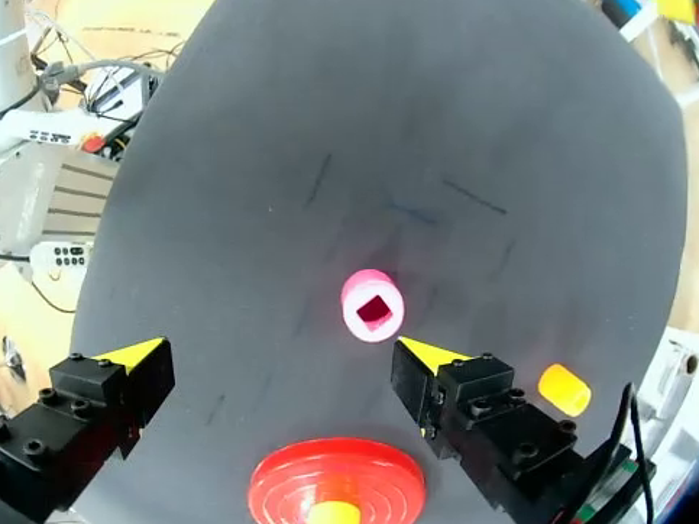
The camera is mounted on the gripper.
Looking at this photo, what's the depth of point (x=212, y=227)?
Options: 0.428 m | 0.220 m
0.220 m
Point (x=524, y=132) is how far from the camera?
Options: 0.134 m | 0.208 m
0.208 m
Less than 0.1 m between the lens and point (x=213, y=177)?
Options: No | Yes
No
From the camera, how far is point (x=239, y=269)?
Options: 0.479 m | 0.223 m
0.223 m
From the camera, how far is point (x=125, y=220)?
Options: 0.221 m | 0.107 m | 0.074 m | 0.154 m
0.221 m
